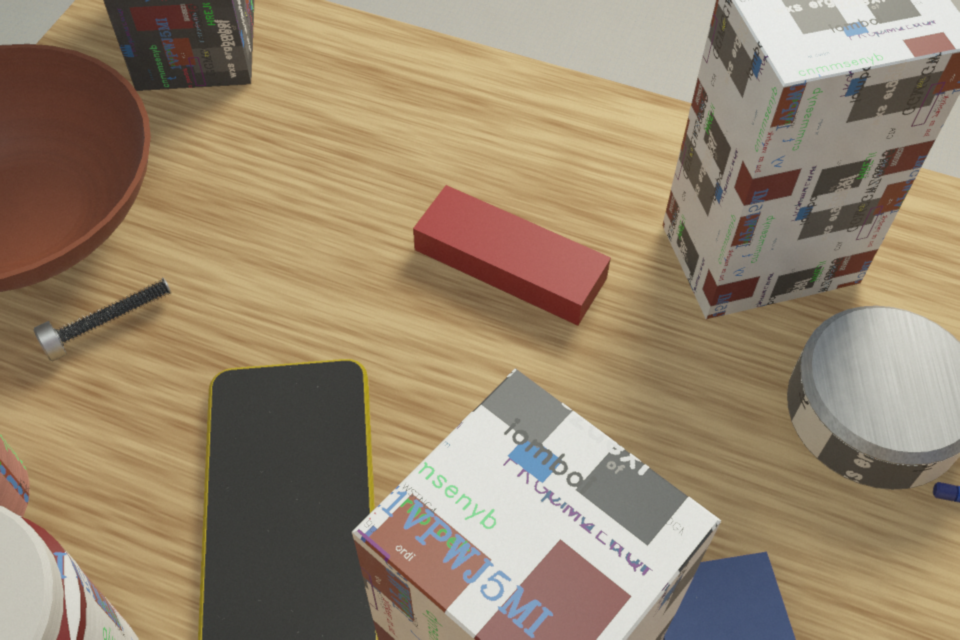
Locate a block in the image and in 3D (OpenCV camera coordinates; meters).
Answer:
[511,254], at (0.016, -0.034, 0.555)

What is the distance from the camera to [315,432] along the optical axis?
1.672ft

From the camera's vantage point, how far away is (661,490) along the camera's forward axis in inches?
11.24

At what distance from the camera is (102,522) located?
0.493 meters

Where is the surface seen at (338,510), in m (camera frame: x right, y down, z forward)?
(-0.064, 0.086, 0.488)

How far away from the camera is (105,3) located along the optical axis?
58.7cm

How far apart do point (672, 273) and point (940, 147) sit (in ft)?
4.410

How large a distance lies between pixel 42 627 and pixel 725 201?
0.333m

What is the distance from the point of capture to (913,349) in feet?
1.660

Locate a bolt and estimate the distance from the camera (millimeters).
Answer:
(94, 320), 538 millimeters

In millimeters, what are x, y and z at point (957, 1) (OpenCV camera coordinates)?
(851, -568, 1921)

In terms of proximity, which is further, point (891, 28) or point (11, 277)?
point (11, 277)

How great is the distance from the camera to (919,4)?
443 millimetres

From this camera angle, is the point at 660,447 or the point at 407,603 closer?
the point at 407,603

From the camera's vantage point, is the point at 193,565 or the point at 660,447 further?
the point at 660,447

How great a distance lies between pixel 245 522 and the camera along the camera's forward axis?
1.590 feet

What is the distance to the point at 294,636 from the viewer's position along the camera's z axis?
457 millimetres

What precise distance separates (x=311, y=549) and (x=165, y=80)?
1.021 ft

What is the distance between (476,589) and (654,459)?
10.09 inches
